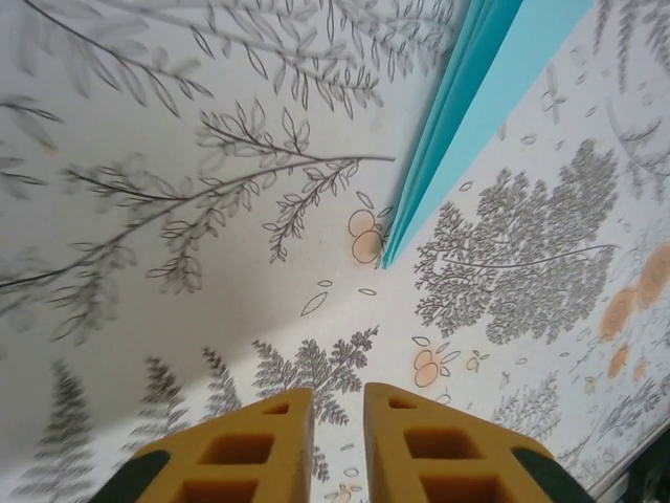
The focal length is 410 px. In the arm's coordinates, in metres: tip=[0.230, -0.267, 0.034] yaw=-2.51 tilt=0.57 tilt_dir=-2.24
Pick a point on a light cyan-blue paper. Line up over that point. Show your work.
Light cyan-blue paper: pixel (542, 23)
Where the gripper would land: (290, 355)
Error right in the image ≈ 0.091 m
Error up in the image ≈ 0.089 m
Image right, in the arm's axes = (cos(yaw), sin(yaw)) = (cos(-2.51), sin(-2.51)) = (-0.807, -0.590)
Image up, in the arm's axes = (-sin(yaw), cos(yaw)) = (0.590, -0.807)
Move = error right × image right + error up × image up = 0.091 × (-0.807, -0.590) + 0.089 × (0.590, -0.807) = (-0.021, -0.126) m
Goal = tip + move = (0.230, -0.267) + (-0.021, -0.126) = (0.209, -0.393) m
Distance to move = √((-0.021)² + (-0.126)²) = 0.128 m
Lined up to begin with (within 0.02 m)? 0.128 ≥ 0.02, so no
